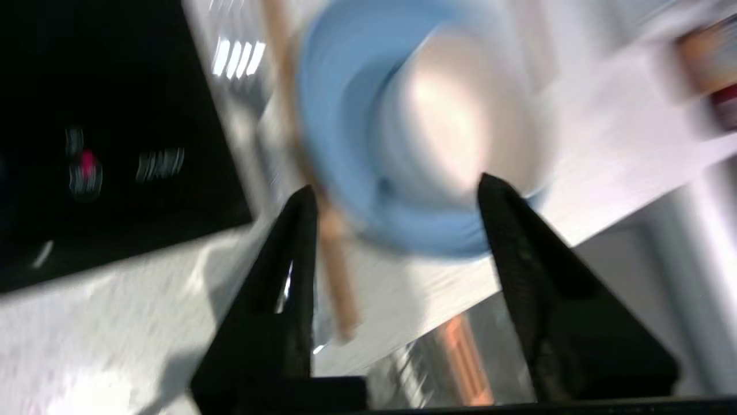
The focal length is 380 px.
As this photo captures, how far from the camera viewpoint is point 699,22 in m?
0.39

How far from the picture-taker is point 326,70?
214 mm

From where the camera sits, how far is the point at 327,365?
0.21m

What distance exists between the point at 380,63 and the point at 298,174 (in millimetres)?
87

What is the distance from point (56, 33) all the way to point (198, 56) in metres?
0.06

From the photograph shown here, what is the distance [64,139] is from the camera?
0.571 ft

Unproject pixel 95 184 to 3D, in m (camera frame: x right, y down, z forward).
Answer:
(-0.128, -0.014, 0.176)

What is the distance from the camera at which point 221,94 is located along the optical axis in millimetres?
204

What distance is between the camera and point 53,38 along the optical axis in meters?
0.18

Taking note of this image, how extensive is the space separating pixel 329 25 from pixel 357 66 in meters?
0.03

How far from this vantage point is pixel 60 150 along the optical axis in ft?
0.57

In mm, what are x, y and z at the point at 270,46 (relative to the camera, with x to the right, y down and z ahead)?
(-56, -98, 219)

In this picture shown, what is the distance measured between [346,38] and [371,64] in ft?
0.07

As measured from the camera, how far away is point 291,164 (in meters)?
0.21

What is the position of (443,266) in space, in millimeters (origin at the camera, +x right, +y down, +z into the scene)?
(52, 36, 249)

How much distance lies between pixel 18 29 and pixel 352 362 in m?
0.24

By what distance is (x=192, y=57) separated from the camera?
0.20 metres
